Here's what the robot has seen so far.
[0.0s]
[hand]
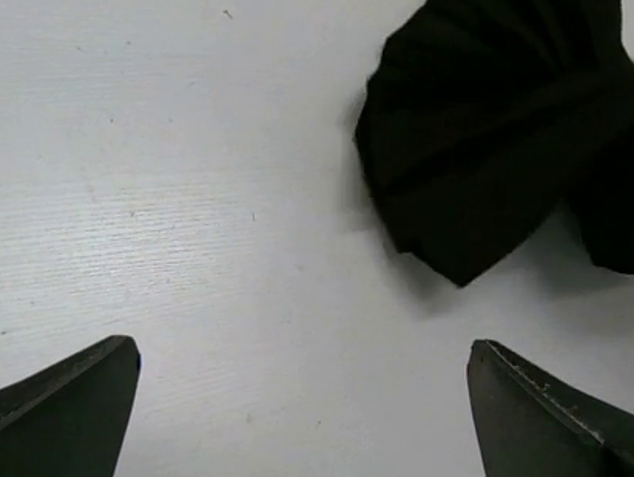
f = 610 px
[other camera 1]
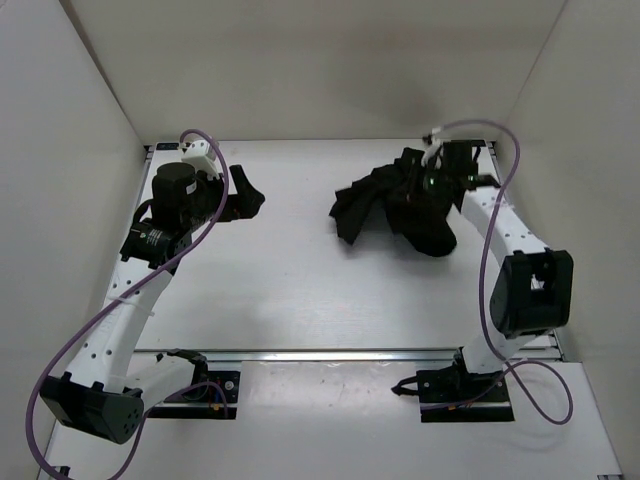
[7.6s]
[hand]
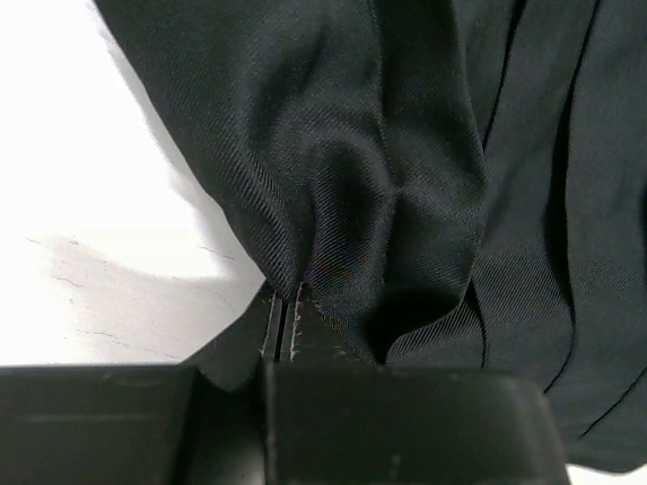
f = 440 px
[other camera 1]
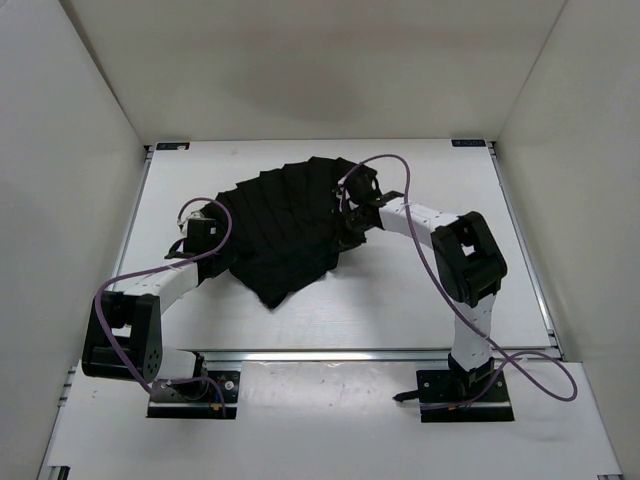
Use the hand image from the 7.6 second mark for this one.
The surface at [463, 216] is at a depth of 16 centimeters.
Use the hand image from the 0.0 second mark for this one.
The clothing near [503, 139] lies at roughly 46 centimeters from the camera.
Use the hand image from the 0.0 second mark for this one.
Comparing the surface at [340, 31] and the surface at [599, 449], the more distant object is the surface at [340, 31].
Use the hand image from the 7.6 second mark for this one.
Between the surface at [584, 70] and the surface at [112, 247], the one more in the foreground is the surface at [112, 247].
